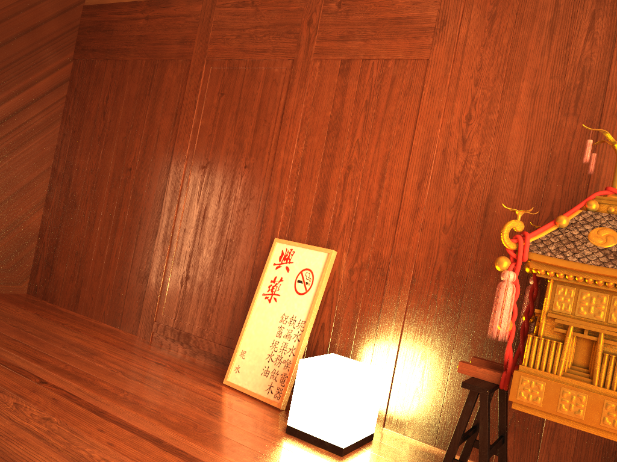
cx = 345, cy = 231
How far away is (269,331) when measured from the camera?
2.70 meters

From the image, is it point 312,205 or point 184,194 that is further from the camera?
point 184,194

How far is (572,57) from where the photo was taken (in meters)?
2.27

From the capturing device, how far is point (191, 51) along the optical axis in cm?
339

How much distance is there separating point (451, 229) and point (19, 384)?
197cm

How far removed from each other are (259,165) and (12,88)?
2009mm

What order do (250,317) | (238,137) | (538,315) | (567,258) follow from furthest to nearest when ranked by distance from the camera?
1. (238,137)
2. (250,317)
3. (538,315)
4. (567,258)

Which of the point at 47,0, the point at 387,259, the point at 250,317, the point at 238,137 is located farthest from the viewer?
the point at 47,0

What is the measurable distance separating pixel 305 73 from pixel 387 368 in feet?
5.35

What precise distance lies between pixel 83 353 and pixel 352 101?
6.35ft

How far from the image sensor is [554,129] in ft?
7.47

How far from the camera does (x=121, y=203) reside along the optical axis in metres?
3.57

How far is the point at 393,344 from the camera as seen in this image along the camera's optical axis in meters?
2.52

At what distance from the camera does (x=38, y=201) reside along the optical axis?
3951mm

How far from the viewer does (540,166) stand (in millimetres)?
2287

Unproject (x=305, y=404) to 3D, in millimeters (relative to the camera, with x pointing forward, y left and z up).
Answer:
(2211, 169, -722)

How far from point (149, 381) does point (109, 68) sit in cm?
235

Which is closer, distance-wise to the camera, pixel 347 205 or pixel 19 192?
pixel 347 205

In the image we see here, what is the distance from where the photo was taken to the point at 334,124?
2818 mm

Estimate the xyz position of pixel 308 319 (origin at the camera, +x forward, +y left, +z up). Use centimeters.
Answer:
(260, 18, -43)

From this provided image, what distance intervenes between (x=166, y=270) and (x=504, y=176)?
6.90 feet

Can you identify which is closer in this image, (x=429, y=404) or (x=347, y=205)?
(x=429, y=404)

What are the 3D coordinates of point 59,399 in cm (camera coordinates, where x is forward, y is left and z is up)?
(215, 115, -68)
